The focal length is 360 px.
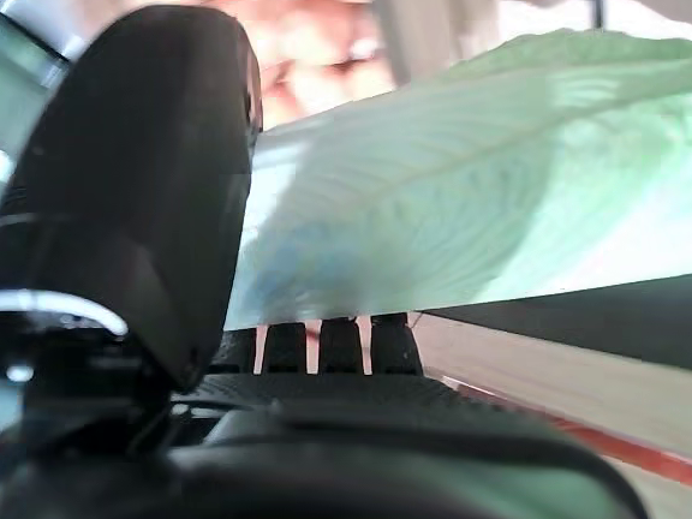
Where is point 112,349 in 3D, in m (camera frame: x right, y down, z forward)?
(-0.033, 0.013, 0.047)

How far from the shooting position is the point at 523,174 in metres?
0.097

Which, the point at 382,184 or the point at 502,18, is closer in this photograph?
the point at 382,184

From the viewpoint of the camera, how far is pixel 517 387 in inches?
8.11

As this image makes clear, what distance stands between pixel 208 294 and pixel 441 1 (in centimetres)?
28.1

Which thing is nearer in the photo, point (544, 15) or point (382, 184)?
point (382, 184)

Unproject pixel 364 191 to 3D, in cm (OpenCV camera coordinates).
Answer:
(0.5, -1.8, 9.6)

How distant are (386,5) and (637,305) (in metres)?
0.229

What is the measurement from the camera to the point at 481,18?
0.287 m

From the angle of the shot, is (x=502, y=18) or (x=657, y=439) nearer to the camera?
(x=657, y=439)

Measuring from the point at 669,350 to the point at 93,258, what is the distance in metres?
0.254

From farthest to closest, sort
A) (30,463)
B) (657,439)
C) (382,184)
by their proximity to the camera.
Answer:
(657,439)
(382,184)
(30,463)

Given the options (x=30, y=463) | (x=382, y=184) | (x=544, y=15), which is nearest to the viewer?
(x=30, y=463)

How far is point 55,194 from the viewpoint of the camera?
4.6cm

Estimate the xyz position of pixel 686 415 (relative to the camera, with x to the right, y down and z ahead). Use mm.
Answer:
(151, 70, 175)

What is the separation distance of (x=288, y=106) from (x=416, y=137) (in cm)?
36.8

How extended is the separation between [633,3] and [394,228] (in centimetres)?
27.8

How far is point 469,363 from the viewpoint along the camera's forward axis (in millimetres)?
230

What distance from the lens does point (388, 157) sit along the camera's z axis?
0.310 ft

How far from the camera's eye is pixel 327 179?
0.095 m

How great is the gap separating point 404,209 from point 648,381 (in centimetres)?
17.7

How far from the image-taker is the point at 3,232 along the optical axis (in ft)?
0.141

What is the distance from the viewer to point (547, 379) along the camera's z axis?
0.206 meters
